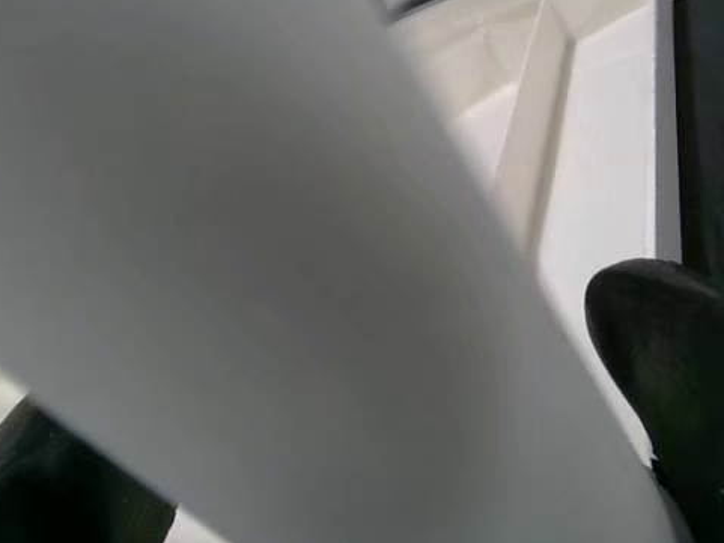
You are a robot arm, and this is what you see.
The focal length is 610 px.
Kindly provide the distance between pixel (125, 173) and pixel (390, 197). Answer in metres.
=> Roughly 0.024m
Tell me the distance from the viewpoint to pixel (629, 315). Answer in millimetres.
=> Roughly 84mm
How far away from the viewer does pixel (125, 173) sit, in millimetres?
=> Roughly 48mm
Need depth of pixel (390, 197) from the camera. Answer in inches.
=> Roughly 2.3in
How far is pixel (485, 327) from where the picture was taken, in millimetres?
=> Roughly 63mm
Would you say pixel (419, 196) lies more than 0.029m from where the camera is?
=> Yes
